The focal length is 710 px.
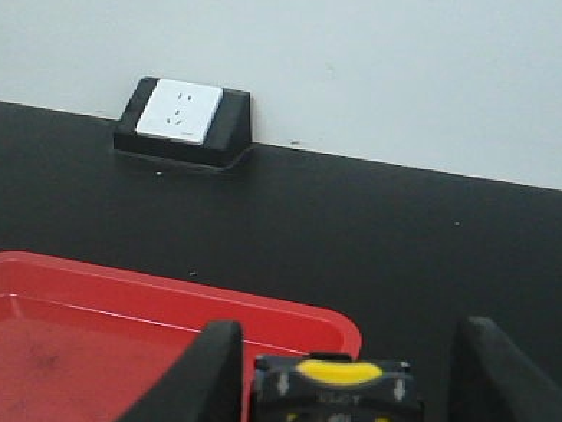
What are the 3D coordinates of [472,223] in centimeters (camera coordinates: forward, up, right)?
(75.8, -1.3, 20.7)

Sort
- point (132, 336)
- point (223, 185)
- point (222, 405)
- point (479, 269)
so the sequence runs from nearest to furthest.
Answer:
point (222, 405), point (132, 336), point (479, 269), point (223, 185)

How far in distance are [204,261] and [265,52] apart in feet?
1.042

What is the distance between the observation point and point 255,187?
2.686ft

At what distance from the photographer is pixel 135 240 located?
71.1 cm

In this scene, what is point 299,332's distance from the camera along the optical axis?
560 millimetres

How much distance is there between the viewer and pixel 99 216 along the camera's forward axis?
2.466 ft

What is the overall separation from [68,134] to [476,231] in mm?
529

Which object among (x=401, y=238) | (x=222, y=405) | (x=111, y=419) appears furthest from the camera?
(x=401, y=238)

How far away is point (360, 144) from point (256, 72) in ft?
0.517

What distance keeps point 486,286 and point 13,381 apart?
0.402m

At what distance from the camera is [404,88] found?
2.757 ft

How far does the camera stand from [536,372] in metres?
0.094

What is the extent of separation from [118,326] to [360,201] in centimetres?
31.5

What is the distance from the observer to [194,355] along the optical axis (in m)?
0.104

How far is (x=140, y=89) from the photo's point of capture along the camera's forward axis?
91.7 centimetres

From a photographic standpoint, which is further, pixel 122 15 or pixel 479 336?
pixel 122 15

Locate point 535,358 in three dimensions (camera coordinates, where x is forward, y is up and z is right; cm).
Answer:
(56.4, -12.0, 20.6)

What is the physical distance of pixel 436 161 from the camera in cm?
87.0

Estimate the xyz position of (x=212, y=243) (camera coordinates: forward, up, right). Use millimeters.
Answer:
(711, -32, -67)

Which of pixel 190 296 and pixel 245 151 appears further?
pixel 245 151

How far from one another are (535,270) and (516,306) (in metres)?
0.070

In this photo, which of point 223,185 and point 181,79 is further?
point 181,79
